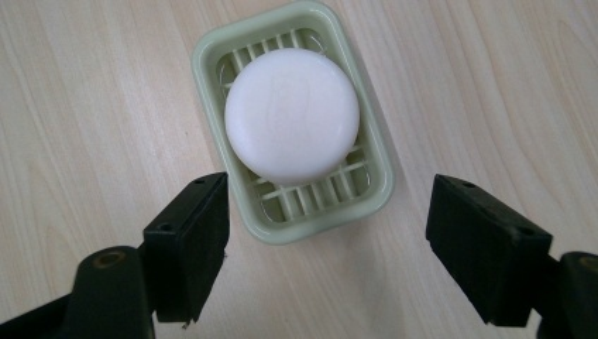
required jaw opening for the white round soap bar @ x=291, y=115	6.3 cm
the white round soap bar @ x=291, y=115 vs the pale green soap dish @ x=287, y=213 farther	The pale green soap dish
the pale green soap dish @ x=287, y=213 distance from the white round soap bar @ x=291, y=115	6.1 cm
